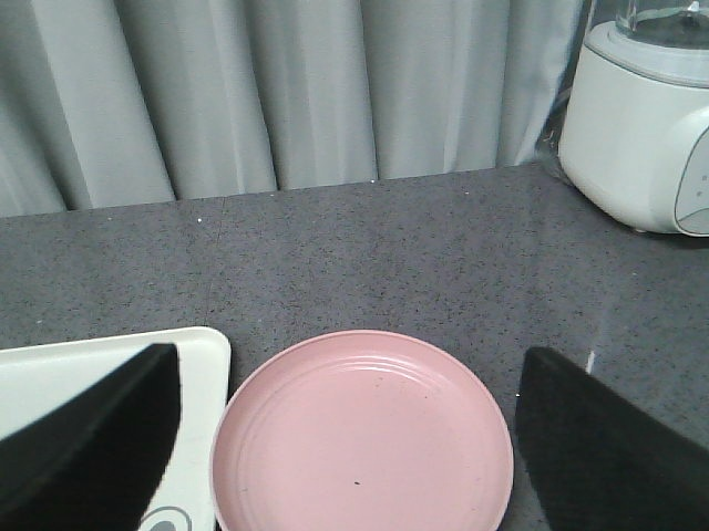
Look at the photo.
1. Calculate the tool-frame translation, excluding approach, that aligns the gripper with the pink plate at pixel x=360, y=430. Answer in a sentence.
Aligning the claw with the pink plate at pixel x=360, y=430 in the gripper frame takes 0.8 centimeters to the right and 19.6 centimeters down.
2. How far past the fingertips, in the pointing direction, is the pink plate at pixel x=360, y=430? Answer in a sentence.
In the pointing direction, the distance still to close between the jaws and the pink plate at pixel x=360, y=430 is 22.4 centimeters.
